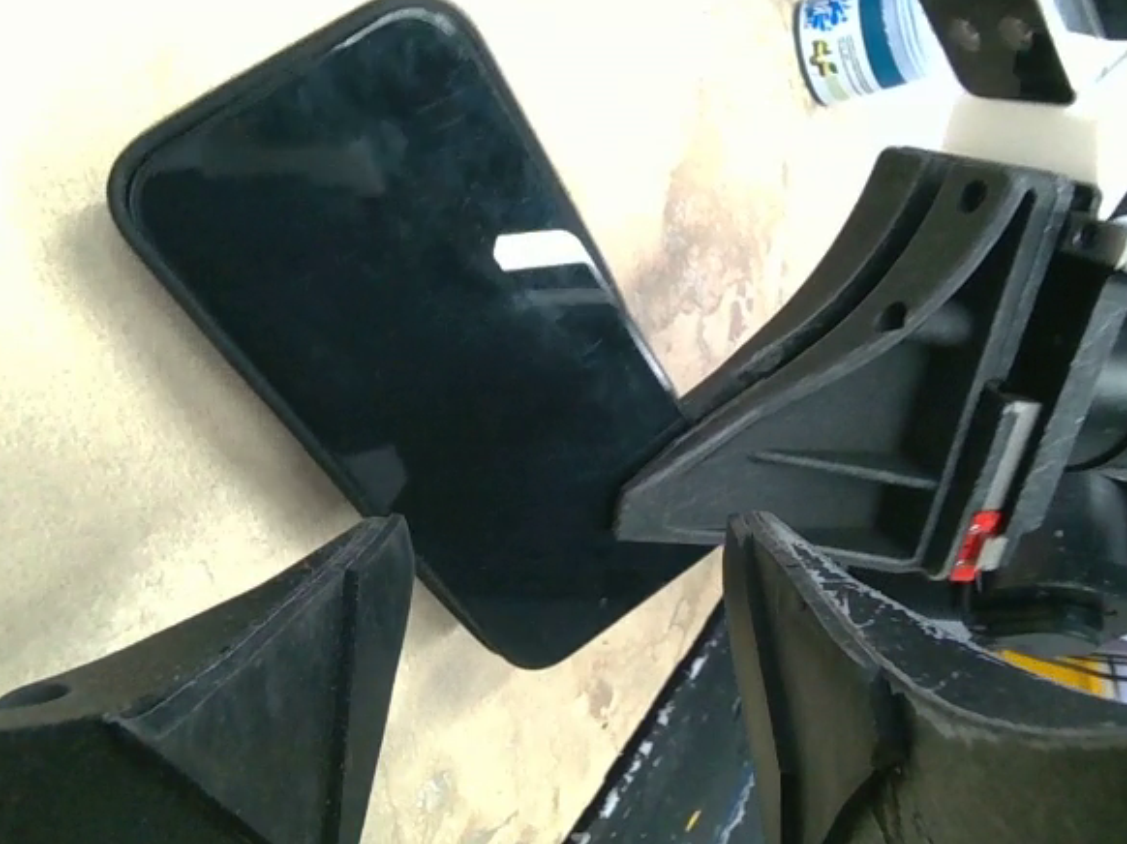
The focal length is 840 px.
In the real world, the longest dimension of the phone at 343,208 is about 0.146 meters.
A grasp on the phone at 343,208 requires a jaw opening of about 0.073 meters.
